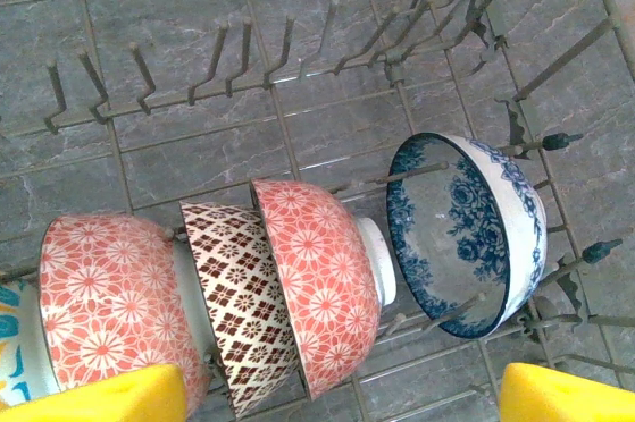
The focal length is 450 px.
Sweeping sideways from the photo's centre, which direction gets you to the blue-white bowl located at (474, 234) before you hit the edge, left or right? right
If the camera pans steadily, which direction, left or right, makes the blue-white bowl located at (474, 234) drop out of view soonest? left
